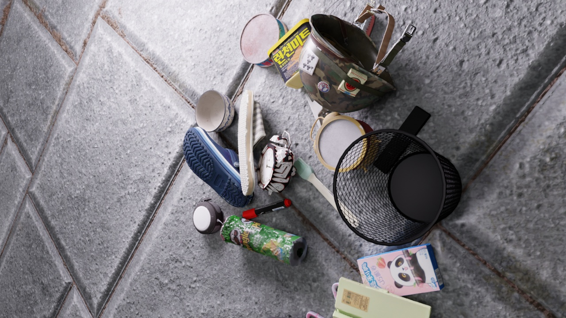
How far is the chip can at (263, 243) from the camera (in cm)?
99.1
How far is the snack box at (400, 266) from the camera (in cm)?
81.5
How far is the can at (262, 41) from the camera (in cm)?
104.1
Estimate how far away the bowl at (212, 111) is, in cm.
111.3
